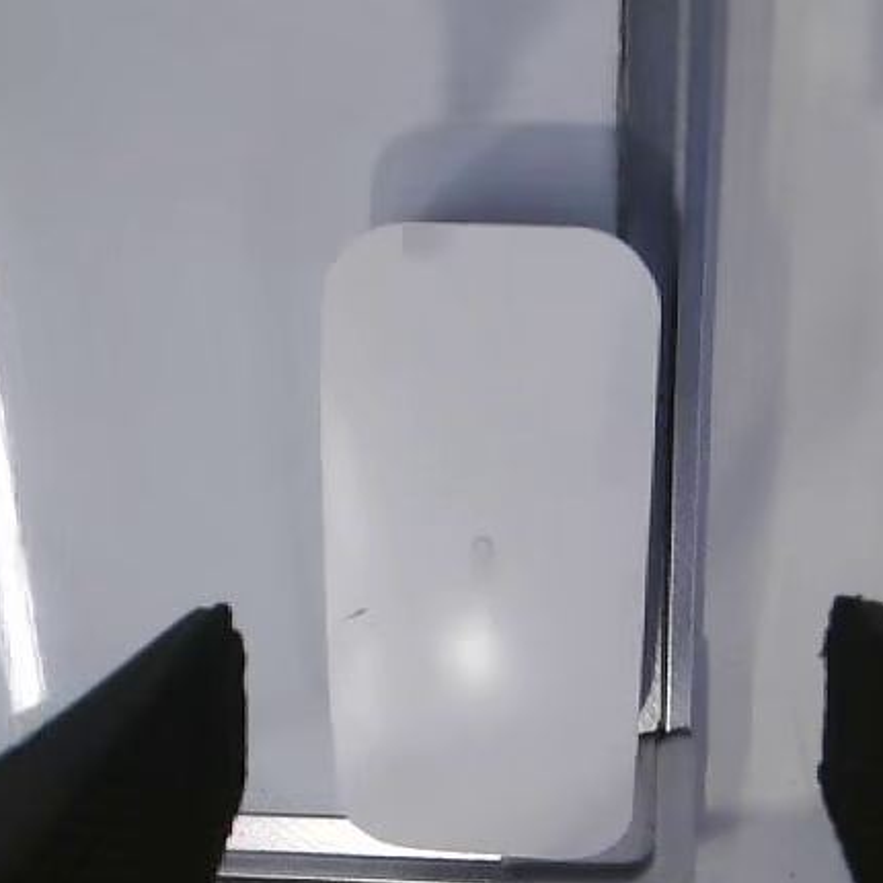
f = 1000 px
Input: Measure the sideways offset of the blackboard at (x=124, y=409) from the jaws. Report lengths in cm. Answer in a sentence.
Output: Laterally, the blackboard at (x=124, y=409) lies away from the gripper tips by 9.0 cm to the left.
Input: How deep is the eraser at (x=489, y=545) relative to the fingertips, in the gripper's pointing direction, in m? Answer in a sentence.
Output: To be level with the eraser at (x=489, y=545), the gripper must still advance 0.069 m.
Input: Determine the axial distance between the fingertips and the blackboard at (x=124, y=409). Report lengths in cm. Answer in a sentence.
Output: Measured along the approach axis, the fingertips are short of the blackboard at (x=124, y=409) by 11.7 cm.
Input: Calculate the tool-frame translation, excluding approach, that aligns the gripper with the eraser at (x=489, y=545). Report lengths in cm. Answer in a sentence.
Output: Aligning the claw with the eraser at (x=489, y=545) in the gripper frame takes 0.6 cm to the left and 2.2 cm down.
